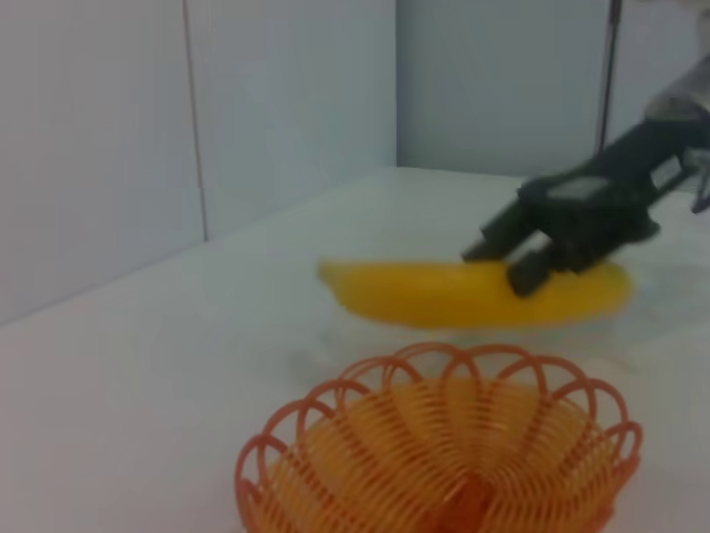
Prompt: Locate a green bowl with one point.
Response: I don't see the green bowl anywhere in the frame.

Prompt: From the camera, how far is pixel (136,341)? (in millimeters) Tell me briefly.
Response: In camera coordinates, pixel (136,341) has a depth of 515 mm.

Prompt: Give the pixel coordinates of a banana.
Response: (418,295)

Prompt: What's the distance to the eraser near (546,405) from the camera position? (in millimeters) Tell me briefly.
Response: I don't see the eraser anywhere in the frame.

